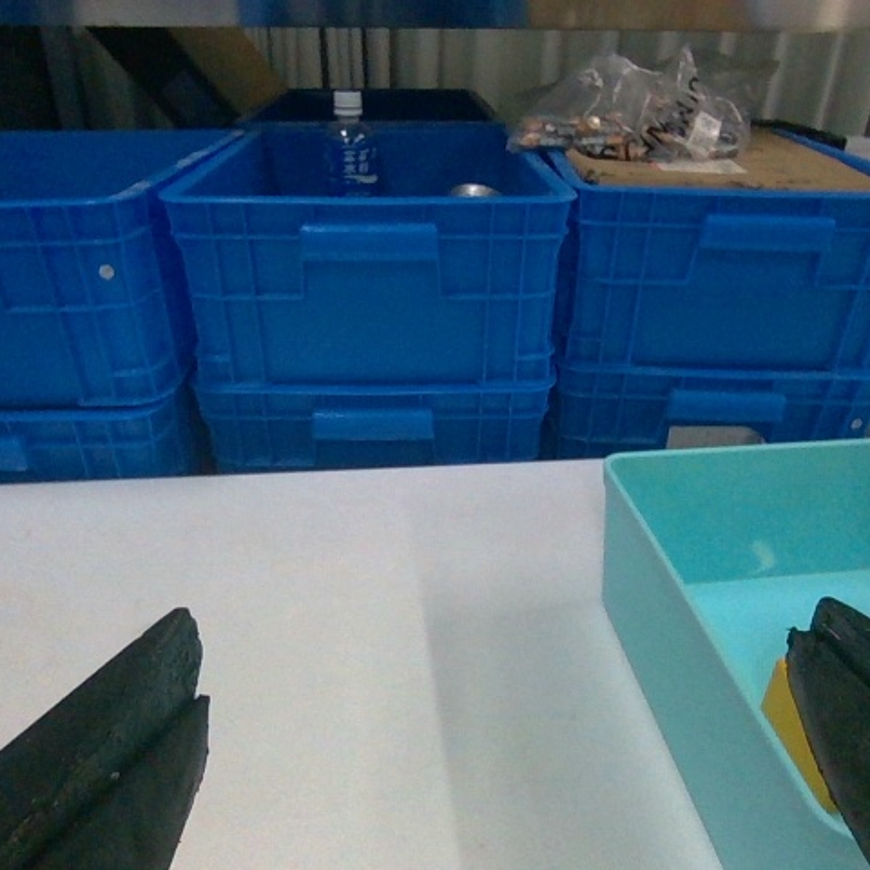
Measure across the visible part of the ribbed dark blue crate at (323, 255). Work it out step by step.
Physical size ≈ 28.8 cm
Edge pixels: (186, 257), (558, 252)
Apparent size = √((558 − 186)² + (257 − 252)²) = 372 px
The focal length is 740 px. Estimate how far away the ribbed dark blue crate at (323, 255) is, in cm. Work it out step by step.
Depth = focal length × physical size ÷ apparent size = 740 × 28.8 ÷ 372 = 57.3 cm
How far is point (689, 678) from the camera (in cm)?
32.8
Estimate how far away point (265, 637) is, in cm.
44.3
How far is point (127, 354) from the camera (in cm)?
55.9
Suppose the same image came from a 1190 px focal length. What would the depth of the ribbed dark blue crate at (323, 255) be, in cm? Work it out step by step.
Depth = focal length × physical size ÷ apparent size = 1190 × 28.8 ÷ 372 = 92.1 cm
